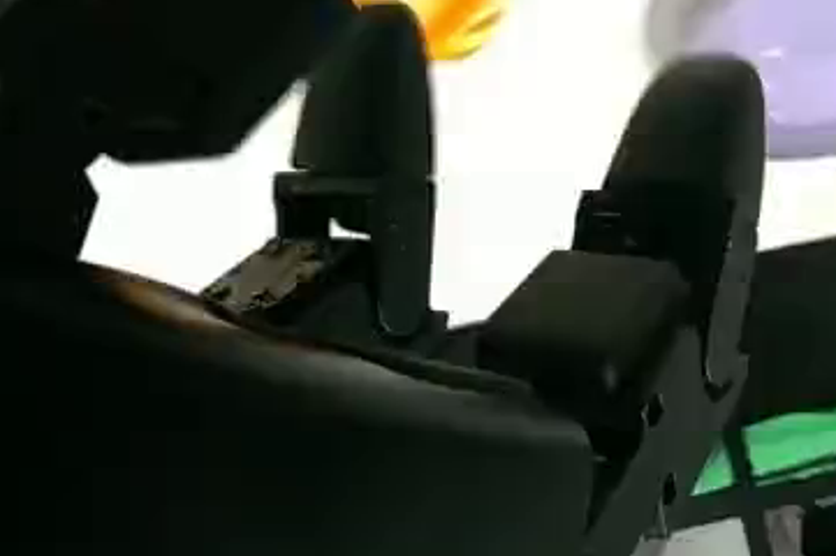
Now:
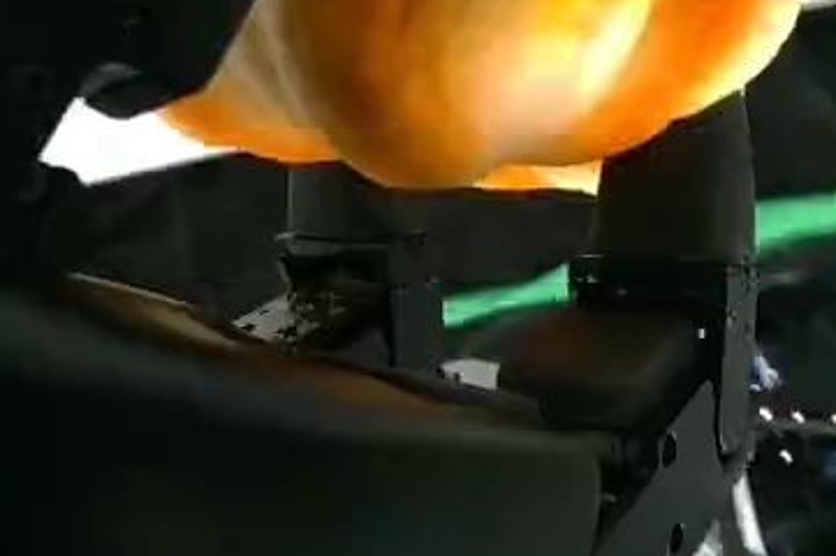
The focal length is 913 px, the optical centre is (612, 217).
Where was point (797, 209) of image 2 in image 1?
out of view
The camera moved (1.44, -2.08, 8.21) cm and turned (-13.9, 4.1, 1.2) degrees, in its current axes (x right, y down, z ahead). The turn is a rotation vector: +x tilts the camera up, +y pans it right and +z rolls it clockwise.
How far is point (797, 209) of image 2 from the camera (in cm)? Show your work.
Same point in image 1: out of view, so can't triangulate
Depth ~ 93.1 cm
